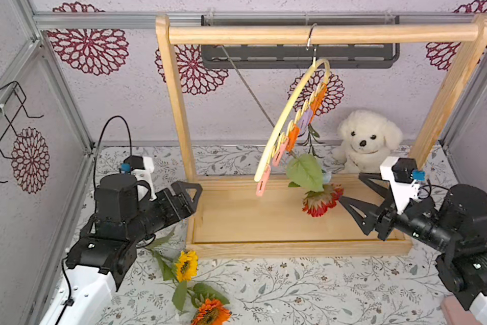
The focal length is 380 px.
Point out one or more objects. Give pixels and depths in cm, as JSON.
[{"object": "orange artificial flower", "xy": [212, 314], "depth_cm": 84.4}]
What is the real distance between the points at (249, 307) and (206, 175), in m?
0.429
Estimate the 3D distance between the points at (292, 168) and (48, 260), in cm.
71.2
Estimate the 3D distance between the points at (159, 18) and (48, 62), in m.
0.580
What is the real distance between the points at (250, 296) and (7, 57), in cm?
80.1
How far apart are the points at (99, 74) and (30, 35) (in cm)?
19.0
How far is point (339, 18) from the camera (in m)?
0.928
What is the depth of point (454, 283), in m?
0.544
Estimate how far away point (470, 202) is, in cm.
54.5
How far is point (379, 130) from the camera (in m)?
1.002
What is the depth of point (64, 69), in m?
1.068
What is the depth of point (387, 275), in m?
0.952
